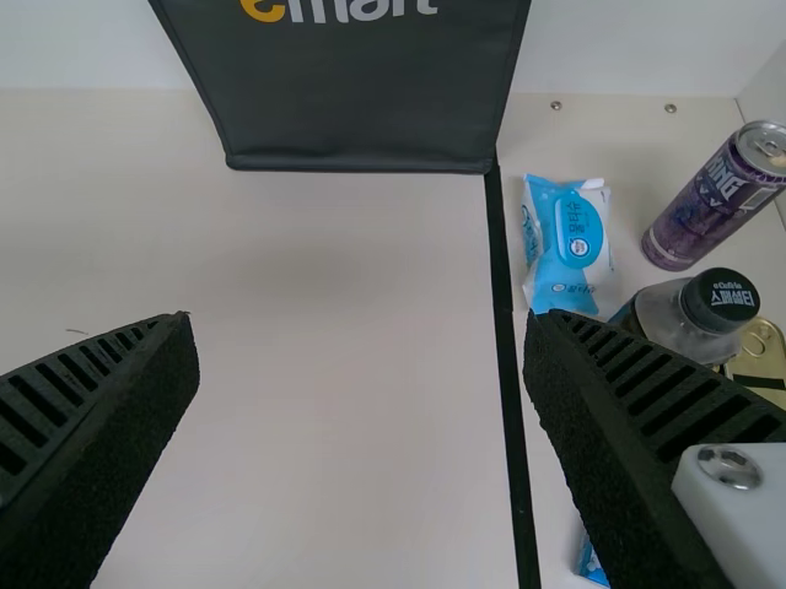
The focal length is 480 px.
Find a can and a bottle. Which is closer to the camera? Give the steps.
Can: pixel (743, 177), depth ≈ 36.0 cm
Bottle: pixel (694, 315), depth ≈ 30.2 cm
Comparison: 30.2 < 36.0
Answer: bottle
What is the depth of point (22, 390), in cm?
8.0
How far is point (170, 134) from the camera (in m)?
0.56
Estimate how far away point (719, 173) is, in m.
0.38
